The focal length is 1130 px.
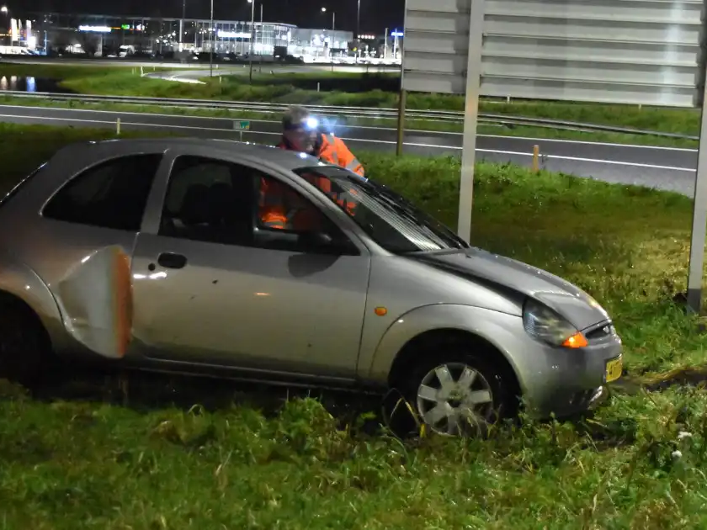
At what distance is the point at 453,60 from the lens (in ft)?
32.2

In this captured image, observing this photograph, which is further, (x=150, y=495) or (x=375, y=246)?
(x=375, y=246)

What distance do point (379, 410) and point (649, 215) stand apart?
11734 mm

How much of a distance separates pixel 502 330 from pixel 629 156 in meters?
21.3

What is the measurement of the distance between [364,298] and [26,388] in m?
2.14

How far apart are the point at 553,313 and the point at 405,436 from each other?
1028mm

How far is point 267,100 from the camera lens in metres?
46.6

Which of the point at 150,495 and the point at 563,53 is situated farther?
the point at 563,53

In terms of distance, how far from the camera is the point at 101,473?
5.16 m

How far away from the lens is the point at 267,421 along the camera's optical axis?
6.10 meters

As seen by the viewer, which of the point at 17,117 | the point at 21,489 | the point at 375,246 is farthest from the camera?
the point at 17,117

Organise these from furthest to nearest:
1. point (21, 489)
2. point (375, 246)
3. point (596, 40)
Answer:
point (596, 40) > point (375, 246) > point (21, 489)

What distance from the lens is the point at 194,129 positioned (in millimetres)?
31382

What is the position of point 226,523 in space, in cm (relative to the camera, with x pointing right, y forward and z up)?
(-52, 464, -106)

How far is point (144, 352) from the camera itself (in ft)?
21.3

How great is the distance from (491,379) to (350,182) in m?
1.68

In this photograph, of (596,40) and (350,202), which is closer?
(350,202)

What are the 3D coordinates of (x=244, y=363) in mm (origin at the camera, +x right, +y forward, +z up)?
(-615, 6381, -554)

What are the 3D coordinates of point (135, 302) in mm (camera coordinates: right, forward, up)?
(-1245, 6449, -214)

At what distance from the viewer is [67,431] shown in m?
5.82

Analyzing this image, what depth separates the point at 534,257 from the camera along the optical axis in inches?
486

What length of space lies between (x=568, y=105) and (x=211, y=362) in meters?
33.6

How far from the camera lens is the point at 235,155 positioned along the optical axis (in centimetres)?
664
